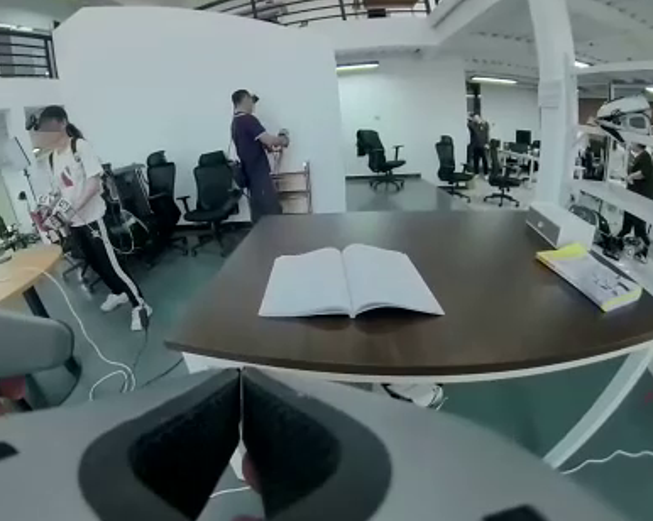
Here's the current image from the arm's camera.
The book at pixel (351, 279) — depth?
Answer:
It's 0.59 metres away.
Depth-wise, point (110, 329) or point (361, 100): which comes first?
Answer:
Point (110, 329) sits closer.
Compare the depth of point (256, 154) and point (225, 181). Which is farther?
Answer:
It's point (225, 181).
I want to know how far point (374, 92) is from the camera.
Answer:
Somewhere near 4.62 metres.
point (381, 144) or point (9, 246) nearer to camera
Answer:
point (9, 246)
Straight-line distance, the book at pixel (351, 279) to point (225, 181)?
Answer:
Close to 2.54 metres.
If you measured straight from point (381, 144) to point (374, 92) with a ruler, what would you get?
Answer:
Approximately 1.07 metres.
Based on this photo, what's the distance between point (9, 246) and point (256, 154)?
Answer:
3.67 metres or so.
